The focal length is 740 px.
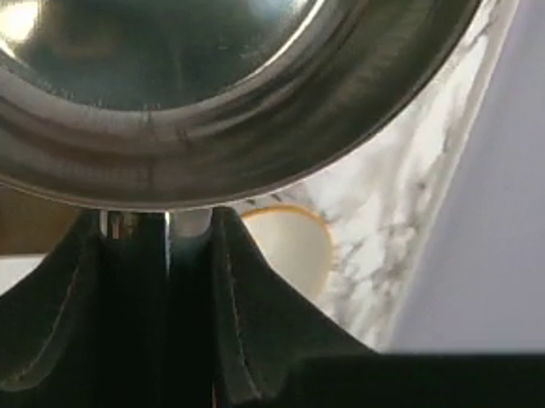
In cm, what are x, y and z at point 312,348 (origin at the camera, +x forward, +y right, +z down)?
(8.1, 0.4, 1.5)

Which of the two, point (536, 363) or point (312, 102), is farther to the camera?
point (312, 102)

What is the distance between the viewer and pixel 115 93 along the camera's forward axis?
4.15 inches

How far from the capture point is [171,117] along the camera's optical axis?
107 millimetres

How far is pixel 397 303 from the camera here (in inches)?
24.68

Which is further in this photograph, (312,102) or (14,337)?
(312,102)

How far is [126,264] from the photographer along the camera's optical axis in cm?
10.8

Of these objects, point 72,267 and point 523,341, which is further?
point 523,341

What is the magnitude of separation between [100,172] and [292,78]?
0.103 feet

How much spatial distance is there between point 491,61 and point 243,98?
1.426 feet

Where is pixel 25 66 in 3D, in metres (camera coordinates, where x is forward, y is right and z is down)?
(0.102, -0.036, -0.020)

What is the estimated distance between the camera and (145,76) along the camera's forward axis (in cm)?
10.6

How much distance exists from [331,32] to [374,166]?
0.405 meters

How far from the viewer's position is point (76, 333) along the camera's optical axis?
0.084 m

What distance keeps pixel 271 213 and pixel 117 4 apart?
0.319 m

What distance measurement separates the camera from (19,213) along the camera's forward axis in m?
0.347

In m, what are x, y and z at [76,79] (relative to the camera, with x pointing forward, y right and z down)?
(0.104, -0.029, -0.018)

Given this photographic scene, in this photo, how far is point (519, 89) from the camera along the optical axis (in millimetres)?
515

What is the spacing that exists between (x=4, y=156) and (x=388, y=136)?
41.5 centimetres

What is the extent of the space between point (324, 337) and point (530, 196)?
1.539 feet

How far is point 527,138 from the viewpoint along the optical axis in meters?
0.515

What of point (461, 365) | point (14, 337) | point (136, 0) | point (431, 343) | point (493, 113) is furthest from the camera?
point (431, 343)

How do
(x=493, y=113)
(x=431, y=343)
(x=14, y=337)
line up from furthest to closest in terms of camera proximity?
1. (x=431, y=343)
2. (x=493, y=113)
3. (x=14, y=337)
